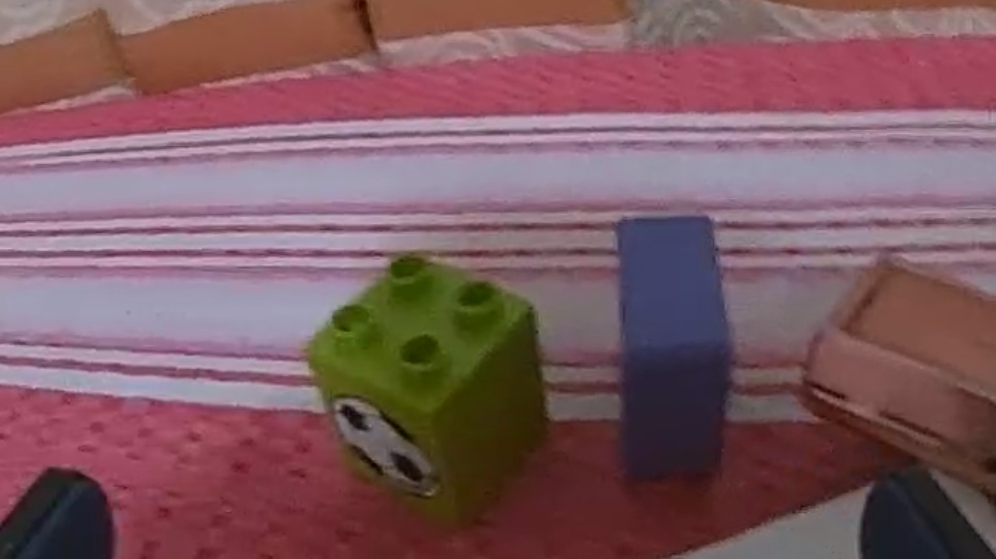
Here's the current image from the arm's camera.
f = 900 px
1. Sweeping a vertical line from the image's left edge toward its right, would it reach the purple block at <669, 273> before the green toy brick at <431, 367>? Format: JSON
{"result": "no"}
2. Of the two ends of the x-interval covering the green toy brick at <431, 367> and the purple block at <669, 273>, which, right or left, is set by the green toy brick at <431, 367>? Format: JSON
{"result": "left"}
